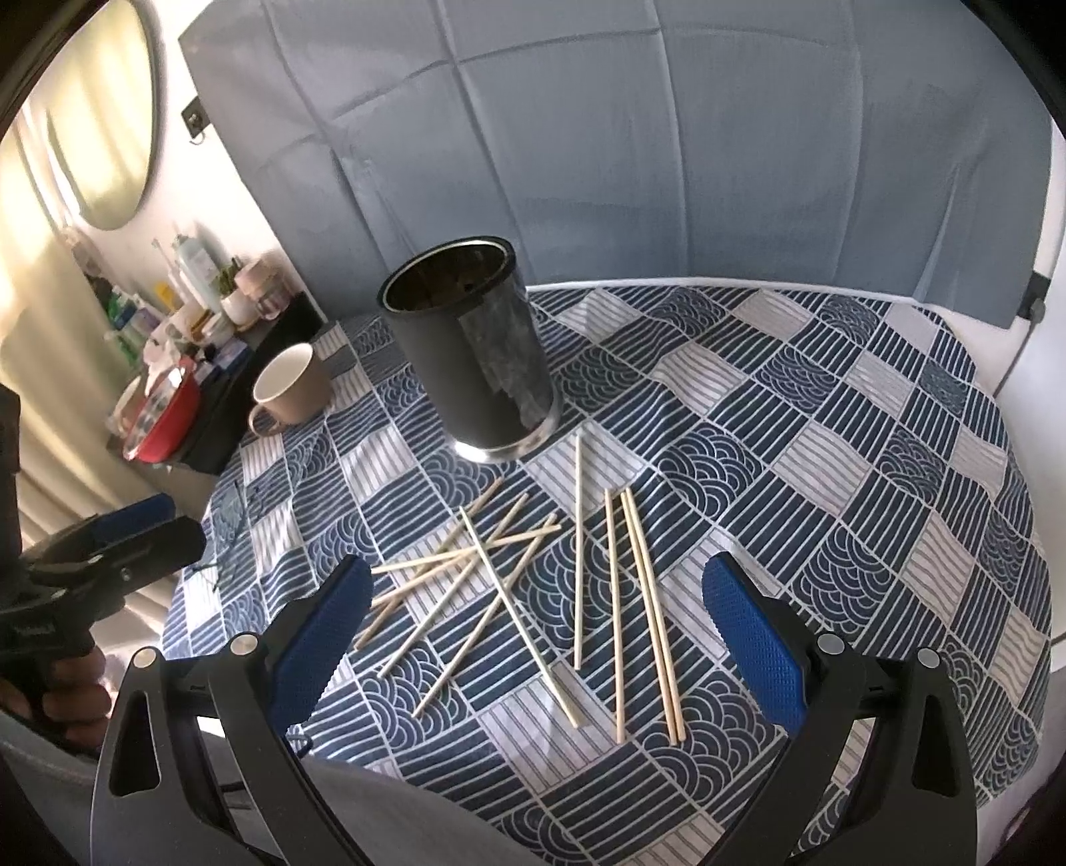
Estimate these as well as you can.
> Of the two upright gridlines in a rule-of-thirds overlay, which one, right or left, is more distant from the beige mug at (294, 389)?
right
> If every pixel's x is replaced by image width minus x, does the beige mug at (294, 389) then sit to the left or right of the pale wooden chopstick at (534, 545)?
right
